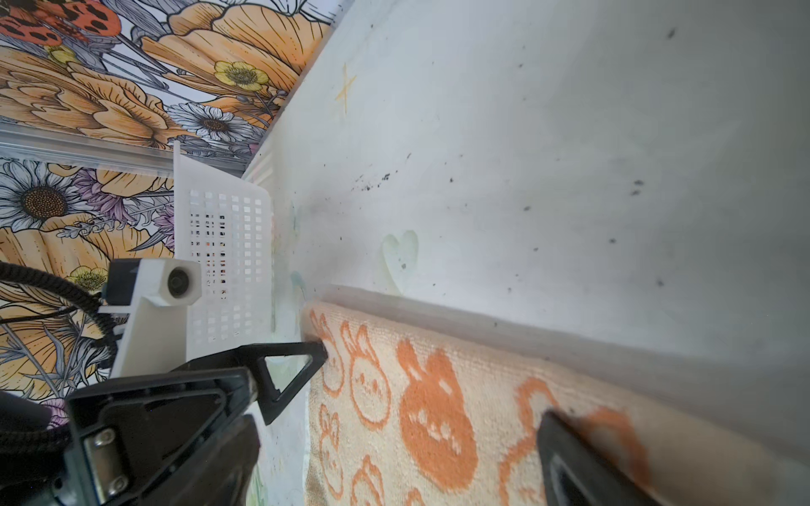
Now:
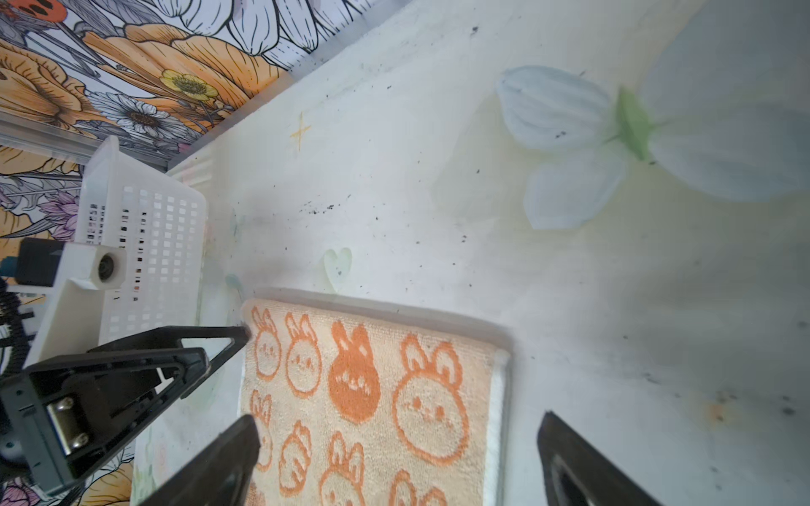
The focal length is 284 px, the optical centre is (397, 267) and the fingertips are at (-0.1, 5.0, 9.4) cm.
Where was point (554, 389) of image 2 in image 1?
out of view
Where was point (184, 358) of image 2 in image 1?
[227, 382]
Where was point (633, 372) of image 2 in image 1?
out of view
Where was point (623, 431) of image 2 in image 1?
out of view
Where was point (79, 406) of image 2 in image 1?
[121, 441]
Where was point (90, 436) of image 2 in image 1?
[130, 480]
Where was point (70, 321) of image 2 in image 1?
[149, 341]
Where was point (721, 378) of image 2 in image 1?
out of view
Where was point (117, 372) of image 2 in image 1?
[161, 398]
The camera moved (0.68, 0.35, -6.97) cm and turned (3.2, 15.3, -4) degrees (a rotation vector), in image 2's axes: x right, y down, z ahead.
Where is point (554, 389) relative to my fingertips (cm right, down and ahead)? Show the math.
Match in image 1: out of view, so can't triangulate
Depth: about 12.7 cm
Right of the camera: about 7.0 cm
Down from the camera: about 5.1 cm
Offset = (right, down, depth) - fingertips = (7.0, 5.1, 12.7) - (-0.1, 5.0, 9.4) = (7.1, 0.1, 3.3) cm
Is that point where the fingertips would close? no
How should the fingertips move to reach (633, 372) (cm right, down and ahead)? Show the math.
Match in image 1: out of view, so can't triangulate
Depth: about 11.1 cm
Right of the camera: about 9.2 cm
Down from the camera: about 3.8 cm
Offset = (right, down, depth) - fingertips = (9.2, 3.8, 11.1) - (-0.1, 5.0, 9.4) = (9.3, -1.2, 1.7) cm
Is that point where the fingertips would close? no
